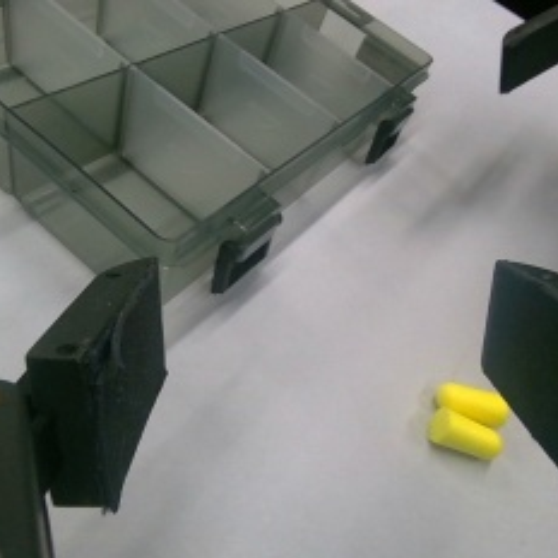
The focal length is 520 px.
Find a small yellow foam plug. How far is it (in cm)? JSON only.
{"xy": [479, 402], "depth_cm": 18.4}
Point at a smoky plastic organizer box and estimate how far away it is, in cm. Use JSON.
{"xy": [157, 114], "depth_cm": 18.3}
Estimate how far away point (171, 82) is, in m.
0.207
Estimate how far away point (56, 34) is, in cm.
19.2
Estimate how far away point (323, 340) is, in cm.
19.1
